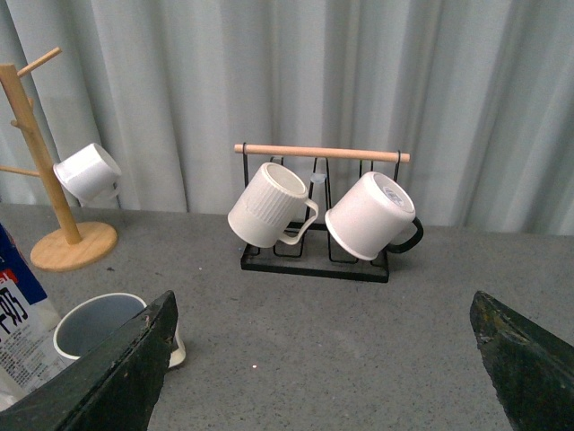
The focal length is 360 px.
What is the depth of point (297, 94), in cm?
58.9
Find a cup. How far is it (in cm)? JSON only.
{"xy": [270, 202], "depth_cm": 47.3}
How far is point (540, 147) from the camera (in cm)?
57.4
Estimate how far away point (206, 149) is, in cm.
64.4
